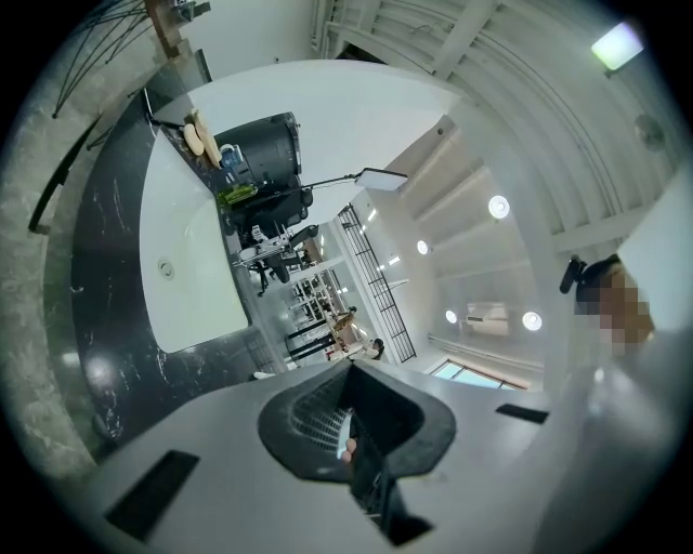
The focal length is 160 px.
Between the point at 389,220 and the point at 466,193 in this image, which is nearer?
the point at 466,193

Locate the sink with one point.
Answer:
(195,271)

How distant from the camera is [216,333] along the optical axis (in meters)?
0.234

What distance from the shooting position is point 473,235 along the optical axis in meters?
4.241

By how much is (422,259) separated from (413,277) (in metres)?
0.814

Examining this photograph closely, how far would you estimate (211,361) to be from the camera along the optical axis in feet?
0.616

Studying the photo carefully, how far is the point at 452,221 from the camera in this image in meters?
4.721

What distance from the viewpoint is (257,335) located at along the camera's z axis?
403mm

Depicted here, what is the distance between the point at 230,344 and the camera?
0.854 ft

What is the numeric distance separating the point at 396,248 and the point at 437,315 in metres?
3.146

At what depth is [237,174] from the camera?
105.9 cm

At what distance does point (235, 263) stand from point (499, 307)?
6.096 m

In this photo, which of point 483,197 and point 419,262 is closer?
point 483,197

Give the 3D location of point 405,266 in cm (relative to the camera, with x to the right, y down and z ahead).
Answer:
(205.2, -43.4, 583.3)

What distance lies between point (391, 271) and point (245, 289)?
5.819m

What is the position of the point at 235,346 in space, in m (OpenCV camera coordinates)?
(-0.231, 0.139, 0.276)

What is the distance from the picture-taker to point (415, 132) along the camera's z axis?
6.781ft

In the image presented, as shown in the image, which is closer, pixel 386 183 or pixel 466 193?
pixel 386 183
